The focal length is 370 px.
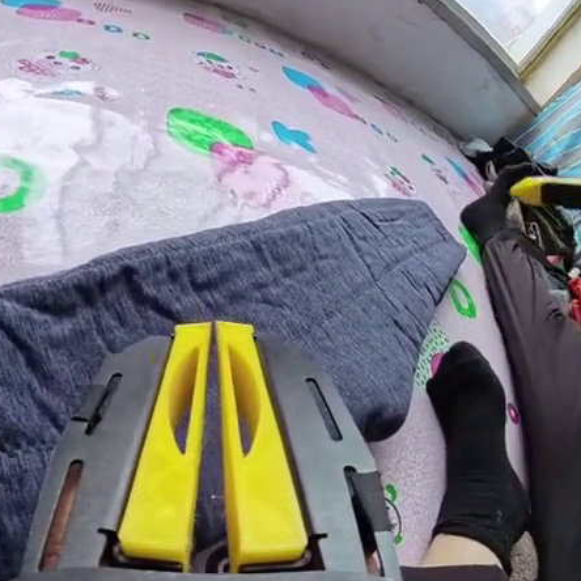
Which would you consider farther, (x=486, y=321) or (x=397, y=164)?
(x=397, y=164)

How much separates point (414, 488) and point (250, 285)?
26.8cm

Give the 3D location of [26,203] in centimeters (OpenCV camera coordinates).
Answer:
(-23.6, -8.8, 27.8)

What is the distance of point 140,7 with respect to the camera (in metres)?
0.776

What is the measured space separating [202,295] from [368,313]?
0.576 ft

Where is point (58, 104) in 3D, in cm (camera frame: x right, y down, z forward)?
(-28.2, -25.3, 38.3)

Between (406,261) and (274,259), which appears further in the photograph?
(406,261)

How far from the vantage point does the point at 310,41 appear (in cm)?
128.4

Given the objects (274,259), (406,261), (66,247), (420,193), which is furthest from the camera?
(420,193)

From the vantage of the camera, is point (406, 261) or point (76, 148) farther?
point (406, 261)

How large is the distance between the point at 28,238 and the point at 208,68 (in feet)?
1.906

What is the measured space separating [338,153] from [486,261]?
41.0 cm

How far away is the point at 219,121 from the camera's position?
1.785 ft

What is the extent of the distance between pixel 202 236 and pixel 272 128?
0.403 m

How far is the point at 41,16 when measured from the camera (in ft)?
1.708

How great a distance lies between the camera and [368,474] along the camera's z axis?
77mm

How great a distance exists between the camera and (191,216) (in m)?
0.382

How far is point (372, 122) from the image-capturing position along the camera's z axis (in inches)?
39.49

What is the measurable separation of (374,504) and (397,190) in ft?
2.536

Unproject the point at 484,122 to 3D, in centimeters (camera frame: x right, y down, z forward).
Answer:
(102.6, -85.9, 170.6)

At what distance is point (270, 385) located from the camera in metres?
0.097

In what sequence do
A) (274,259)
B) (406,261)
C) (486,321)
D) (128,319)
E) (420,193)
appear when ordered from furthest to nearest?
(420,193), (486,321), (406,261), (274,259), (128,319)

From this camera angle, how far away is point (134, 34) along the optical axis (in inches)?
24.79
